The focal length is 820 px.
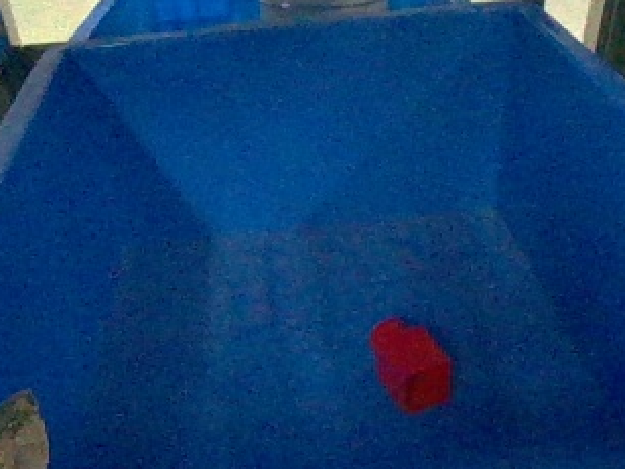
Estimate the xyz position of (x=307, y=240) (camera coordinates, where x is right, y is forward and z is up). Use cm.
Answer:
(-0.4, 65.6, -0.5)

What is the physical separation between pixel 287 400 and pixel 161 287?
15.8 cm

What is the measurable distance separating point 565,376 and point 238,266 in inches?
10.03

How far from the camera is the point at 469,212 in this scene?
67.9cm

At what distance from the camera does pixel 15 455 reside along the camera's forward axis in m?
0.088

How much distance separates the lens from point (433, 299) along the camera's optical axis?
0.583 metres

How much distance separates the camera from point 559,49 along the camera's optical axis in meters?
0.527

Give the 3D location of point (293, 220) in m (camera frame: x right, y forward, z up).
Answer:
(-0.016, 0.670, 0.012)

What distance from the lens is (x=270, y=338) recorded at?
1.827 ft

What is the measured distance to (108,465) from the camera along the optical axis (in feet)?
1.535

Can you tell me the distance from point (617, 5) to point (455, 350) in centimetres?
62.9

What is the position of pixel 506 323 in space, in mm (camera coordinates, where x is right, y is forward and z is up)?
(132, 555, -61)

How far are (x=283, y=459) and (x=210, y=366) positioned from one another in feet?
0.317

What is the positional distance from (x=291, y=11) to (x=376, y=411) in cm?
48.4

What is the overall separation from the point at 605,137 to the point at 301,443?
9.77 inches

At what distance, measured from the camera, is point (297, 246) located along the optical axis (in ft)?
2.135

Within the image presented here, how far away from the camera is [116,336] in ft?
1.854

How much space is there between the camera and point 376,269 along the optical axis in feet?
2.035
